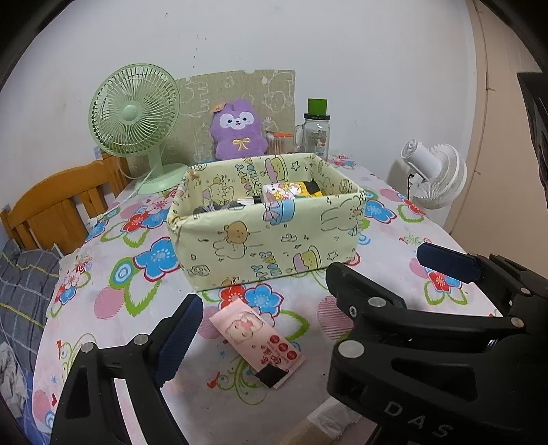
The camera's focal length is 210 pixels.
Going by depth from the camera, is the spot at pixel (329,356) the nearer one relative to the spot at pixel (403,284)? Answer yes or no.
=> Yes.
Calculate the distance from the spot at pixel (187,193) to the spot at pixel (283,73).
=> Around 53.1 cm.
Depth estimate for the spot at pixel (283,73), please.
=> Around 48.9 cm.
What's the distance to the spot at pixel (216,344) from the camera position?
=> Around 17.7 cm.
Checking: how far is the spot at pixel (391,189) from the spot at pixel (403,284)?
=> Around 29.9 cm.
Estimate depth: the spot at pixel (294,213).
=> Around 18.3 cm.
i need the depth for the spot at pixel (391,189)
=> Around 43.9 cm.
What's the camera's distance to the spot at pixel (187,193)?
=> Around 23.0 cm.
